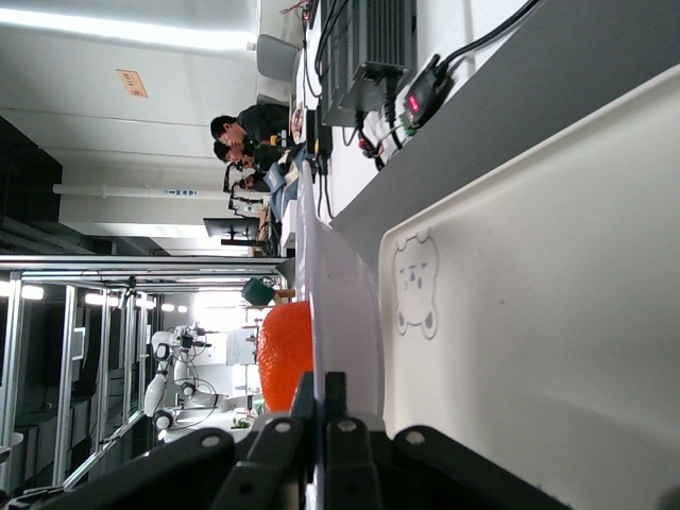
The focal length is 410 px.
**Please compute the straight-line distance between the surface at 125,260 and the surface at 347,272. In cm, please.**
about 137.2 cm

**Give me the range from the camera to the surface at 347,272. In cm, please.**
about 18.5 cm

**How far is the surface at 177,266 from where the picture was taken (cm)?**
about 142.9 cm

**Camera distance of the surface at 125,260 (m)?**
about 1.352 m

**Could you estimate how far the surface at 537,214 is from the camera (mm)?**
about 221 mm

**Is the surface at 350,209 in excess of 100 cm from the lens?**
no

